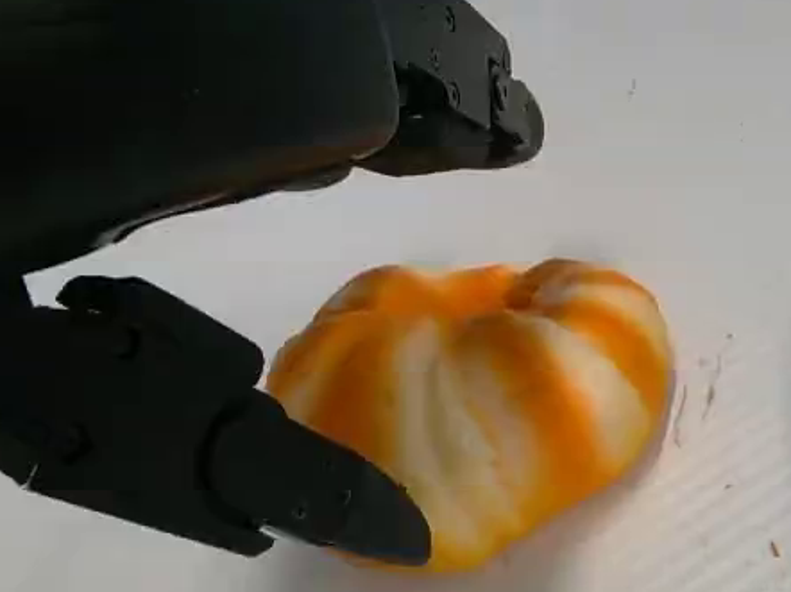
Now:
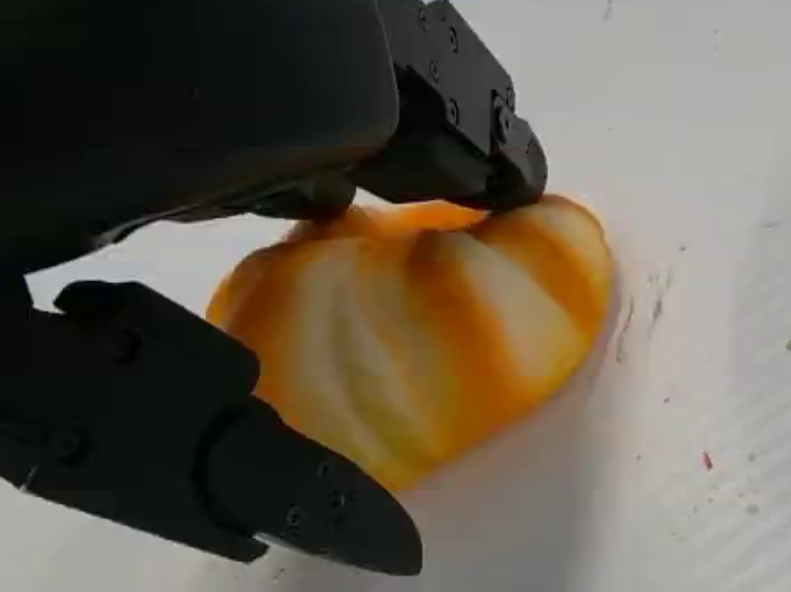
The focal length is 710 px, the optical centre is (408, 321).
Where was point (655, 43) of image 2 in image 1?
[685, 128]
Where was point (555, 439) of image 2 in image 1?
[621, 518]
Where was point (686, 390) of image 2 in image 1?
[746, 478]
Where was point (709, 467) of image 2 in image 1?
[776, 556]
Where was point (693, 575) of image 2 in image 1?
out of view
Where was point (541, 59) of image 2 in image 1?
[570, 130]
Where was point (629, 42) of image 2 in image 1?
[658, 122]
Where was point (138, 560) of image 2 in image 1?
out of view
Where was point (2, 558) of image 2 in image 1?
out of view
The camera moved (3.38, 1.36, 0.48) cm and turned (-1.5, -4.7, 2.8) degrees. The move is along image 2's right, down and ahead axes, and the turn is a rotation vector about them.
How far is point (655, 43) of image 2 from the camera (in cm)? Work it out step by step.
Match in image 1: (685, 128)
Lens distortion: small
Corrected for the turn = (685, 128) rotated by (1.5, 4.7, -2.8) degrees = (746, 85)
Disparity in x = 746 - 655 = 91 px
Pixels from centre = 746 - 408 = 338 px
Depth = (focal length * move right - pixels from centre * move ahead) / disparity = (710 * 3.38 - 338 * 0.48) / 91 = (2399.8 - 162.24) / 91 = 2237.56 / 91 = 24.6 cm
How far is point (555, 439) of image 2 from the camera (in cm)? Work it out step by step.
Match in image 1: (621, 518)
Lens distortion: small
Corrected for the turn = (621, 518) rotated by (1.5, 4.7, -2.8) degrees = (694, 491)
Disparity in x = 694 - 555 = 139 px
Pixels from centre = 694 - 408 = 286 px
Depth = (focal length * move right - pixels from centre * move ahead) / disparity = (710 * 3.38 - 286 * 0.48) / 139 = (2399.8 - 137.28) / 139 = 2262.52 / 139 = 16.3 cm
